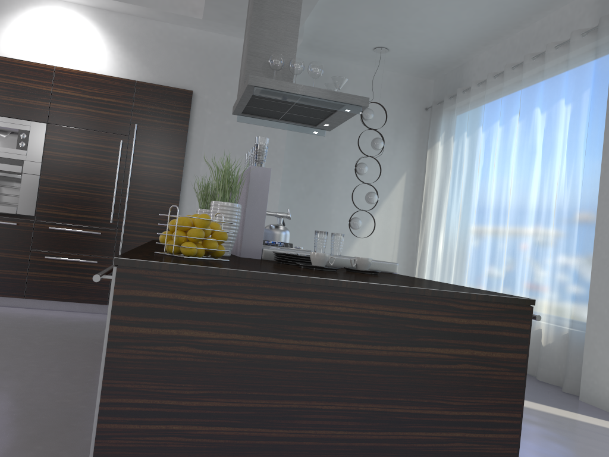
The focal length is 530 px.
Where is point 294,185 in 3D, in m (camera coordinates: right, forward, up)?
(-0.14, 6.99, 0.57)

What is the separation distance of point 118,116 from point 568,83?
173 inches

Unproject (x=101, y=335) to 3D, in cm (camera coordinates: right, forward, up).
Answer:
(-172, 448, -91)

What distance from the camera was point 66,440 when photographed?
7.42ft

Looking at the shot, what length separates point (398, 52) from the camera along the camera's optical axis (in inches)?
261

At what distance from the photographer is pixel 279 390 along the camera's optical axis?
1475mm

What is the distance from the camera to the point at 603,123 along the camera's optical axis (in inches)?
168

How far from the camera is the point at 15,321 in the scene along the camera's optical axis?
15.3 feet

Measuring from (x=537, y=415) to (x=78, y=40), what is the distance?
546cm

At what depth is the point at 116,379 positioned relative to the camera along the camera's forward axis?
1369 millimetres

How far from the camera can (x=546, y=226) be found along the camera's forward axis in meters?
4.82

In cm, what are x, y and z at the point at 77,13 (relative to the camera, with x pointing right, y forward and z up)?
(-239, 553, 225)

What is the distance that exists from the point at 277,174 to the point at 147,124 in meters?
1.51

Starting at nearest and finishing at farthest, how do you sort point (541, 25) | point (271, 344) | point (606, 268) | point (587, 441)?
1. point (271, 344)
2. point (587, 441)
3. point (606, 268)
4. point (541, 25)

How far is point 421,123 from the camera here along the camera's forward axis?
745 cm

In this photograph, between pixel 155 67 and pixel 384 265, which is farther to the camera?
pixel 155 67

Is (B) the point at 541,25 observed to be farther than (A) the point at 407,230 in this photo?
No

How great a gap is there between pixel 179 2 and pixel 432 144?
3.65 meters

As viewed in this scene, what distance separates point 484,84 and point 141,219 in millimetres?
4186

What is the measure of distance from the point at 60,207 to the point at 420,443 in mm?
4864

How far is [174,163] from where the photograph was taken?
18.7 ft

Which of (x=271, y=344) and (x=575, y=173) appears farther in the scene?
(x=575, y=173)

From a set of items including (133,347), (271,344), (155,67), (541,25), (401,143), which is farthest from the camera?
(401,143)
